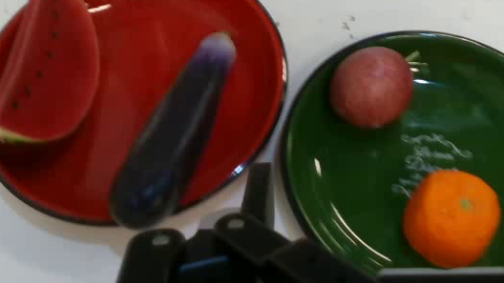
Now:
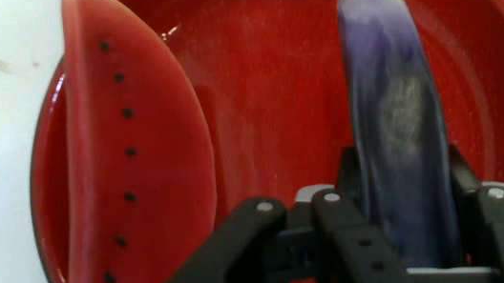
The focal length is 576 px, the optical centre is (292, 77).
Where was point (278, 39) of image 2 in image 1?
[159, 33]
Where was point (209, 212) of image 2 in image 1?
[82, 109]
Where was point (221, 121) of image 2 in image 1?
[109, 69]
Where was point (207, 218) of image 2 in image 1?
[80, 112]
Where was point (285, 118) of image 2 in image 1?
[147, 76]
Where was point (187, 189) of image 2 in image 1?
[74, 90]
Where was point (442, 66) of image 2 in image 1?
[243, 68]
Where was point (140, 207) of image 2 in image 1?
[44, 82]
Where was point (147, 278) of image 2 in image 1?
[34, 117]
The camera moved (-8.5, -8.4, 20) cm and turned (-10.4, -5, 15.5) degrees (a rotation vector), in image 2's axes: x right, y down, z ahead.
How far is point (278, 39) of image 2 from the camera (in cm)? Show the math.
Match in image 1: (159, 33)
Lens distortion: small
Corrected for the turn = (159, 33) rotated by (10.4, 5, -15.5) degrees = (187, -41)
Disparity in x = 187 - 278 = -91 px
Pixels from centre = 187 - 292 = -105 px
Depth = (focal length · move right - pixels from centre · move ahead) / disparity = (576 · (-8.5) - (-105) · 20) / (-91) = (-4896 - (-2100)) / (-91) = -2796 / (-91) = 30.7 cm
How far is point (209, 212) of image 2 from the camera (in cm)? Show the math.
Match in image 1: (82, 109)
Lens distortion: small
Corrected for the turn = (82, 109) rotated by (10.4, 5, -15.5) degrees = (139, 53)
Disparity in y = 53 - 212 = -159 px
Pixels from centre = 53 - 77 = -24 px
Depth = (focal length · move down - pixels from centre · move ahead) / disparity = (576 · (-8.4) - (-24) · 20) / (-159) = (-4838.4 - (-480)) / (-159) = -4358.4 / (-159) = 27.4 cm
